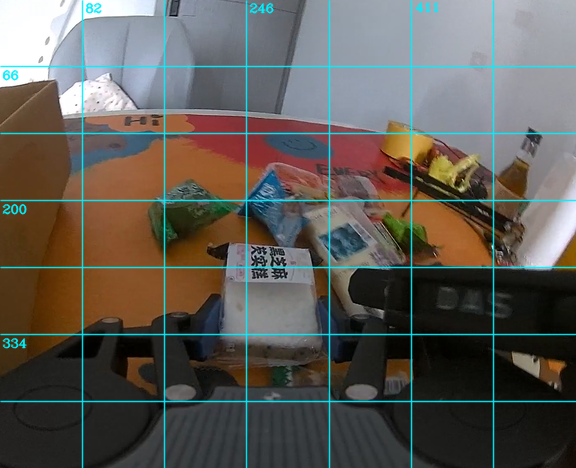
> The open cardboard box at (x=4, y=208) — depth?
98mm
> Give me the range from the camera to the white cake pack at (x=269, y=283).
145mm
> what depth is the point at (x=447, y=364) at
68mm
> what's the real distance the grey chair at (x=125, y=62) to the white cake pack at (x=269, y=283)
1003mm
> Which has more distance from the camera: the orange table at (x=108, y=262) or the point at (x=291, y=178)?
the point at (x=291, y=178)
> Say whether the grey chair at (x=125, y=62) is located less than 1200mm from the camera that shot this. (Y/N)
Y
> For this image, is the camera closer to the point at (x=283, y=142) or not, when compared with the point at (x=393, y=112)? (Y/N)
Y
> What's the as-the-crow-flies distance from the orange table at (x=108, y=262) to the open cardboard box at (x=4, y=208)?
88mm
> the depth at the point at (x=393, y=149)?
460mm
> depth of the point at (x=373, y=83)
1114mm
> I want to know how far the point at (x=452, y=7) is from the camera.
678mm
